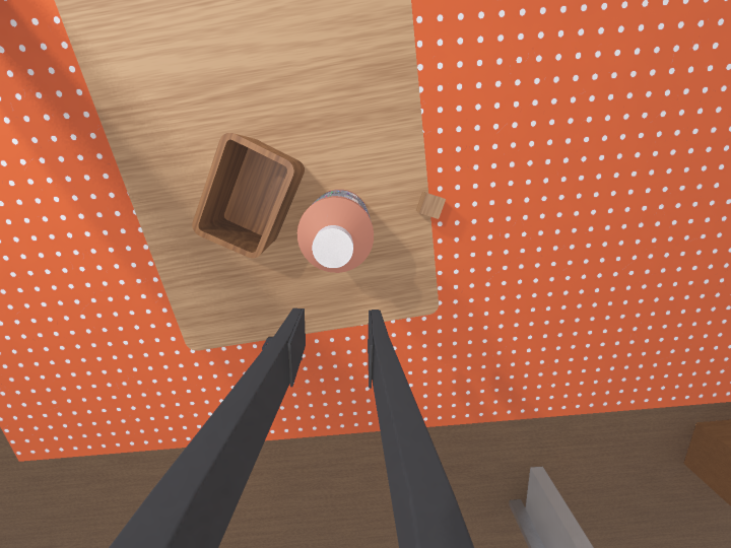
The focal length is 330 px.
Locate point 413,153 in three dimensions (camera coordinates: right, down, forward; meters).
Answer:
(0.052, -0.130, 0.352)

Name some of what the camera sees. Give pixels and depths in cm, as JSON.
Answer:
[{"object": "bin", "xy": [247, 195], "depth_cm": 35.7}, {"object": "block", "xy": [430, 205], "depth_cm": 34.8}, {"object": "bottle", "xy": [335, 237], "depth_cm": 23.7}]

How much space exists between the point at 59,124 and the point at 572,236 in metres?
0.57

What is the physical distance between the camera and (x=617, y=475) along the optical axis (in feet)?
5.16

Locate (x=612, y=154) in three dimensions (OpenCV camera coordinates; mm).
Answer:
(273, -132, 360)

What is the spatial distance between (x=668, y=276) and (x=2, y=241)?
0.79m

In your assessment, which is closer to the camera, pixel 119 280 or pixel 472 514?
pixel 119 280

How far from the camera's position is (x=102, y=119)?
0.33m

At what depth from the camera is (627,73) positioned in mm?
335

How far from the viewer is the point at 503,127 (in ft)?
1.14

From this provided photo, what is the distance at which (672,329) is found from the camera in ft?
1.42

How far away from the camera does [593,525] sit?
167.9 cm

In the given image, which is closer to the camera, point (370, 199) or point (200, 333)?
point (370, 199)

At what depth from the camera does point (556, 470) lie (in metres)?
1.55

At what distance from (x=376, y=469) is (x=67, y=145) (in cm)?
160.1

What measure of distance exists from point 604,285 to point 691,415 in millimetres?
1695

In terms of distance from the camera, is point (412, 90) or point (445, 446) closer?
point (412, 90)

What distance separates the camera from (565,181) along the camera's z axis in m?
0.37
